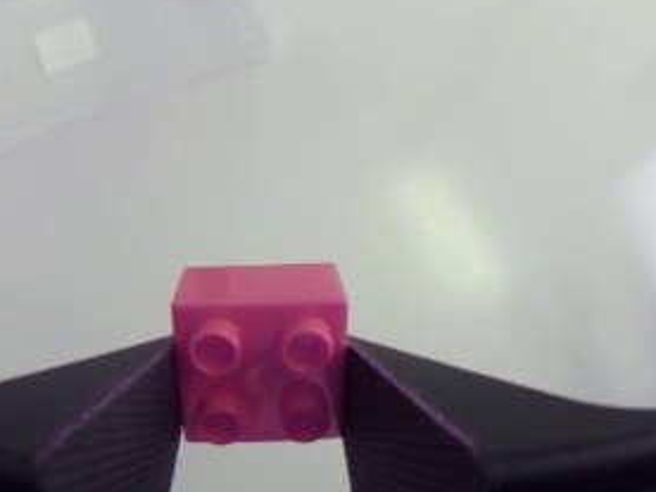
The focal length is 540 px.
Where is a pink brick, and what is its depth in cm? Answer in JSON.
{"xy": [262, 352], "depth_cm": 9.3}
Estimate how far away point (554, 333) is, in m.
0.322
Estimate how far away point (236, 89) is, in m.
0.357
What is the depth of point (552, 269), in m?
0.341
